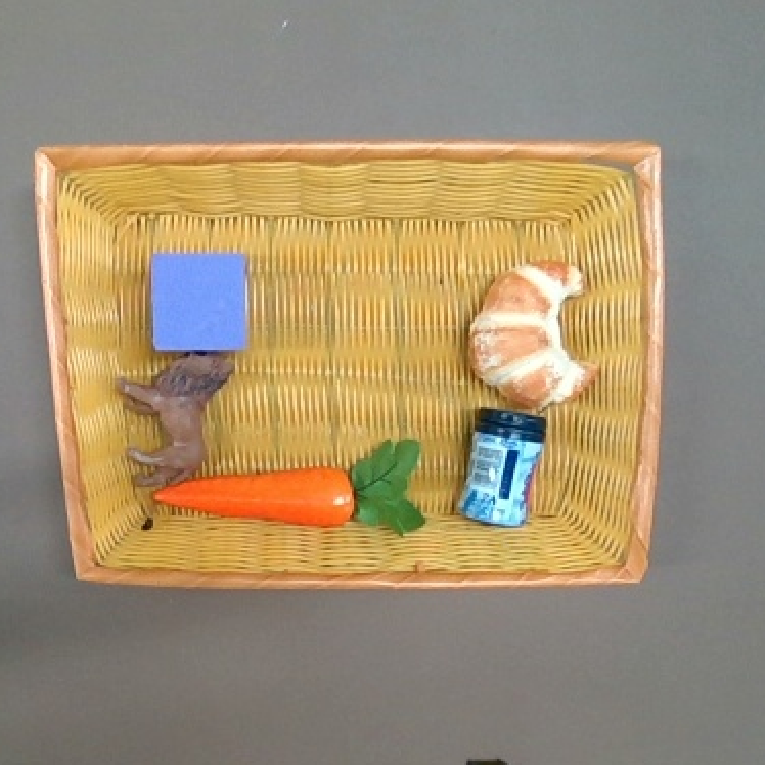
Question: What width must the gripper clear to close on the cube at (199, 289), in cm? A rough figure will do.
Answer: 6 centimeters

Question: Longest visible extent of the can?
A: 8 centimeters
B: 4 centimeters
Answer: A

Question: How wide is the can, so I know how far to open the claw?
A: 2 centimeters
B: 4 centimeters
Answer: B

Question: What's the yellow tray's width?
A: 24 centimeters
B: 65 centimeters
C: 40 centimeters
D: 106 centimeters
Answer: C

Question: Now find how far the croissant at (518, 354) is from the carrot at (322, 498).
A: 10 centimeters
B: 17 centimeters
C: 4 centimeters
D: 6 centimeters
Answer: B

